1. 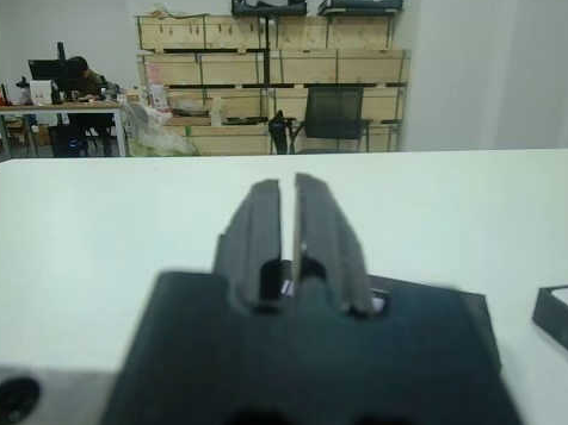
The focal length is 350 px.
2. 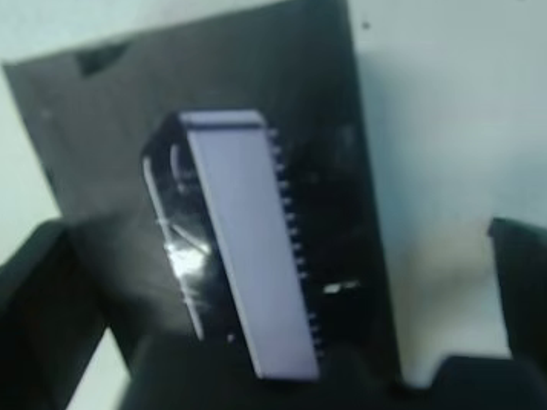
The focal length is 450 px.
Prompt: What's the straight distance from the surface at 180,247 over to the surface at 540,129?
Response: ~0.10 m

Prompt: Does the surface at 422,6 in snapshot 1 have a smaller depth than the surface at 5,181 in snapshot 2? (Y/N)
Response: N

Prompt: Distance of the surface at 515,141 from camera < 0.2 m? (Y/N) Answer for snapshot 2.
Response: Y

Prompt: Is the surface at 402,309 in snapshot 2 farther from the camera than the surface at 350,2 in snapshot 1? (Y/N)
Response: N

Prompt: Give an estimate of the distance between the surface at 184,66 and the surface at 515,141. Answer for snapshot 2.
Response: ~0.09 m

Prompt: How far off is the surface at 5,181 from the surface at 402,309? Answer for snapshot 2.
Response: ~0.12 m

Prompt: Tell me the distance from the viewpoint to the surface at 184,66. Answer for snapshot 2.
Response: ~0.08 m

